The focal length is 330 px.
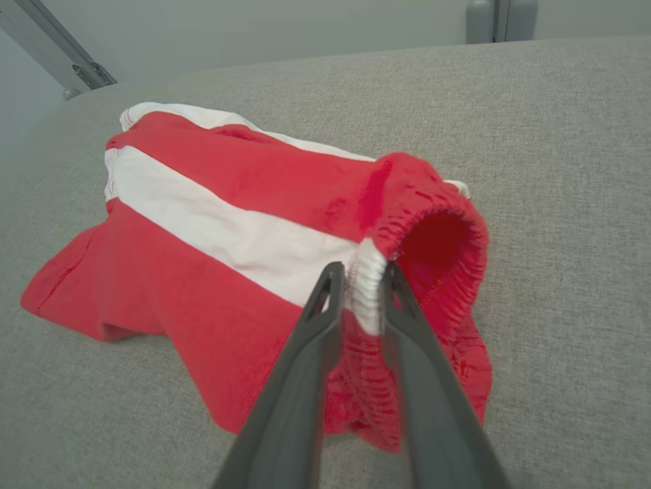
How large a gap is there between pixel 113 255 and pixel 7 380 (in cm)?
13.9

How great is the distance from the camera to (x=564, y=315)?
13.8 centimetres

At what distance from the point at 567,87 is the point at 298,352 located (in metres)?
0.25

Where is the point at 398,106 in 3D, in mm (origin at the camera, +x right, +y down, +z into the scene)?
(53, -101, 242)

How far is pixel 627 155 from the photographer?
16.6 cm

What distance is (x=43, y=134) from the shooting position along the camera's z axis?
0.44 m

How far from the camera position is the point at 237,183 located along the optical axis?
0.18 meters

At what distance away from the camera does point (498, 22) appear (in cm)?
53.2

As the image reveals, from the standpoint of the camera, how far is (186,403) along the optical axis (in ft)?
0.58

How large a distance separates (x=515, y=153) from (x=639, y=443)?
149mm

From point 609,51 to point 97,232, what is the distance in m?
0.39

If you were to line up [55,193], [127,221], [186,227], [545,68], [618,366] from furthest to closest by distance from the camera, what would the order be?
1. [55,193]
2. [545,68]
3. [127,221]
4. [186,227]
5. [618,366]

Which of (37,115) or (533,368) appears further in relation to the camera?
(37,115)

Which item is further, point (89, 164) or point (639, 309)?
point (89, 164)

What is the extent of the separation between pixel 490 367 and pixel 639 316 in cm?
6.8

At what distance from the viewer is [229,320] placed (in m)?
0.14

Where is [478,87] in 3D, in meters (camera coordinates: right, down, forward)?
(0.110, -0.112, 0.231)

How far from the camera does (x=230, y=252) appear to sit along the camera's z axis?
15.5 centimetres

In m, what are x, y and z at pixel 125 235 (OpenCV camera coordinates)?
(-0.112, -0.005, 0.193)

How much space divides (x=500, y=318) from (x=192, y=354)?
135 millimetres

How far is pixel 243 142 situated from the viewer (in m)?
0.20

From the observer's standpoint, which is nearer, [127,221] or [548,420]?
[548,420]

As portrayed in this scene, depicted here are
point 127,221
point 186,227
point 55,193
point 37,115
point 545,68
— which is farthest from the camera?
point 37,115
